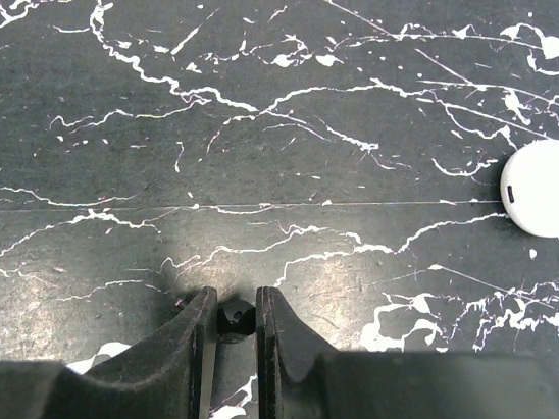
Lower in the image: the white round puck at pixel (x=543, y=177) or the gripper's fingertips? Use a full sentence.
The gripper's fingertips are lower in the image.
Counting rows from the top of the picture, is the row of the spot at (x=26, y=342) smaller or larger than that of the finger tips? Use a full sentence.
The row number is larger for the spot at (x=26, y=342).
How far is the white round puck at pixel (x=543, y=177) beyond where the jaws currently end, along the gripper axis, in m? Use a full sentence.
Counting only the direction the gripper points, the white round puck at pixel (x=543, y=177) is ahead of the jaw tips by 0.065 m.
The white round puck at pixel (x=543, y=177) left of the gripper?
No
